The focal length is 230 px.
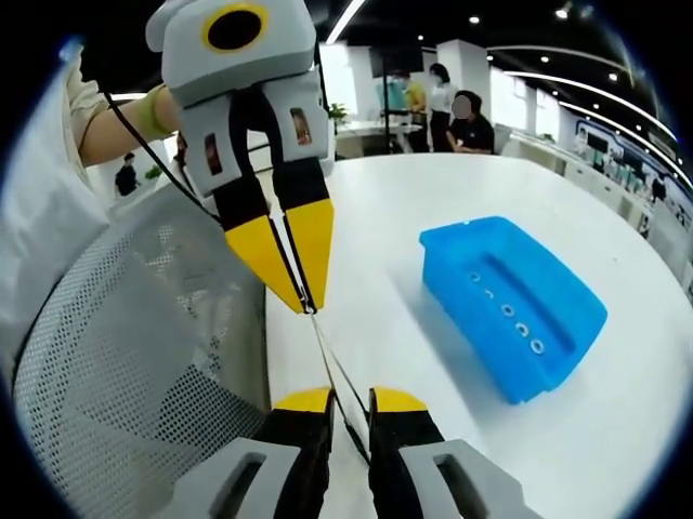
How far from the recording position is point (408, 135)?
74.55 inches

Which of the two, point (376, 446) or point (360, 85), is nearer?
point (376, 446)

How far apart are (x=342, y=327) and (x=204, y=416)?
15.3cm

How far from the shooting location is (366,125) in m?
1.909

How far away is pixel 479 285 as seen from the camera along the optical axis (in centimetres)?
20.9

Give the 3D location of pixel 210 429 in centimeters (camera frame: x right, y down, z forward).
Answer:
(-11.9, 13.0, 13.8)

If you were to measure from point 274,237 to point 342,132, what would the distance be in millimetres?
2060

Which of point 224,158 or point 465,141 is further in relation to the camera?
point 465,141

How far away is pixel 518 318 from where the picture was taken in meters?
0.173

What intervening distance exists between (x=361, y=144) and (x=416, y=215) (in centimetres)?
252.6

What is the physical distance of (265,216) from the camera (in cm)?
8.9

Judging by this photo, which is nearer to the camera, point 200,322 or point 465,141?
point 200,322

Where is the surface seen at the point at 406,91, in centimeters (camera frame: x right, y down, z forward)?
(45.1, -148.0, 132.5)

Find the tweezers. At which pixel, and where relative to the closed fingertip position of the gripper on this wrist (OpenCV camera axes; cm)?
[344, 375], offset (-0.8, 1.2, 3.7)

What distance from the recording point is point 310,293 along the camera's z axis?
9.9 cm

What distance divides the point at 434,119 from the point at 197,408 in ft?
8.001

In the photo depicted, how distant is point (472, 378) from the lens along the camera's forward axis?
144 mm

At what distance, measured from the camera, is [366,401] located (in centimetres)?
14.5

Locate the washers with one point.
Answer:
(507, 310)
